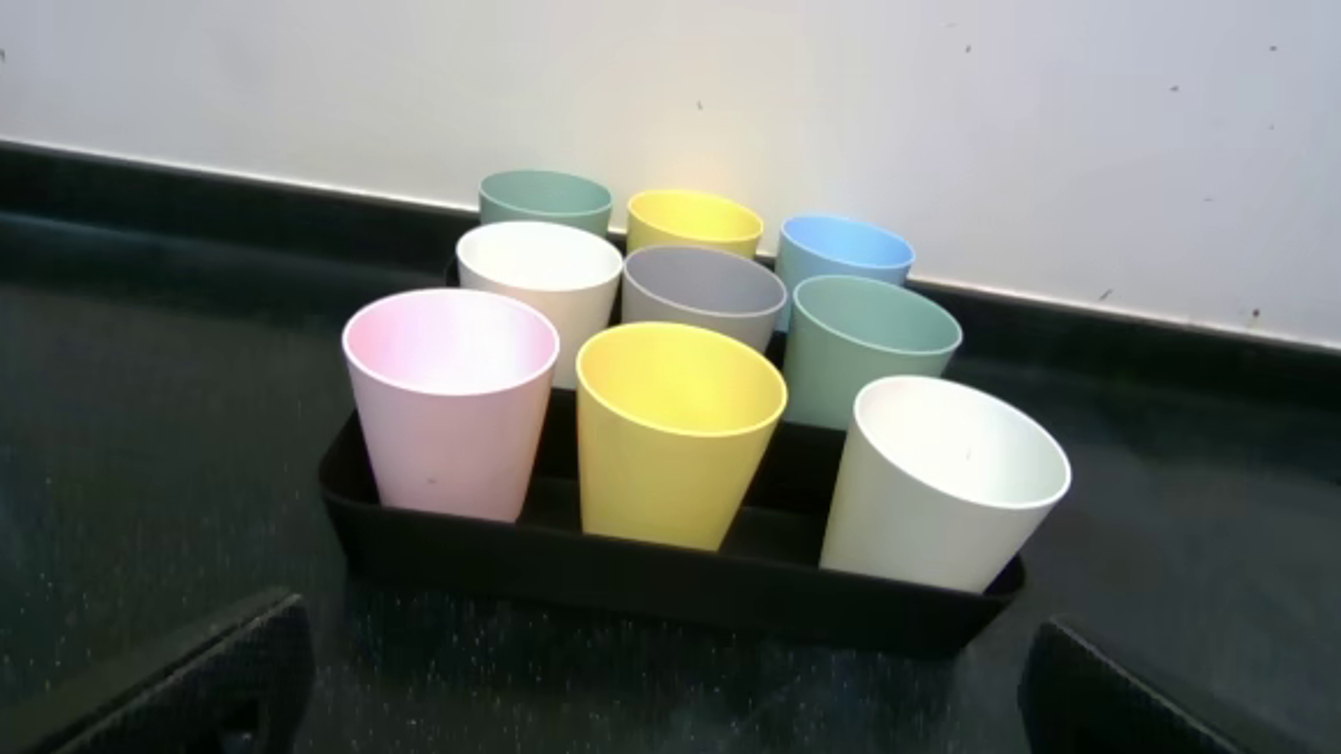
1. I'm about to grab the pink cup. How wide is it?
6.6 cm
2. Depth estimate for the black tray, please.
27.6 cm
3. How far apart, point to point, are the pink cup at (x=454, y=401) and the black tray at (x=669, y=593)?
10.6 cm
